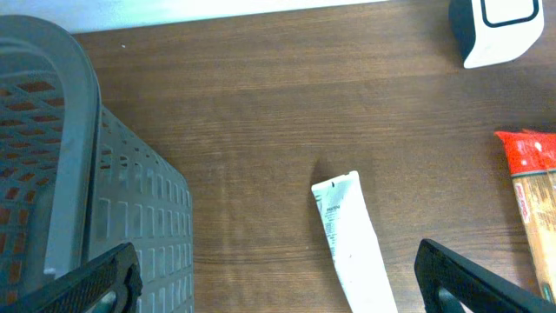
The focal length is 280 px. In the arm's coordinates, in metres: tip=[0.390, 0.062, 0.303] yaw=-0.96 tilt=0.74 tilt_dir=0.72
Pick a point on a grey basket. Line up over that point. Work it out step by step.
Grey basket: at (95, 196)
Going straight down, the gripper lands at: (300, 243)
Gap right in the picture ≈ -0.101 m
Gap up in the picture ≈ 0.027 m
Picture right, in the arm's axes = (cos(yaw), sin(yaw)) = (cos(-0.96), sin(-0.96)) = (0.574, -0.819)
Picture up, in the arm's axes = (-sin(yaw), cos(yaw)) = (0.819, 0.574)
Move = gap right * picture right + gap up * picture up = -0.101 * (0.574, -0.819) + 0.027 * (0.819, 0.574) = (-0.036, 0.098) m
Target = tip + move = (0.390, 0.062) + (-0.036, 0.098) = (0.354, 0.160) m
Distance to move = sqrt((-0.036)^2 + 0.098^2) = 0.104 m
Lined up already (within 0.02 m)? 0.104 >= 0.02, so no
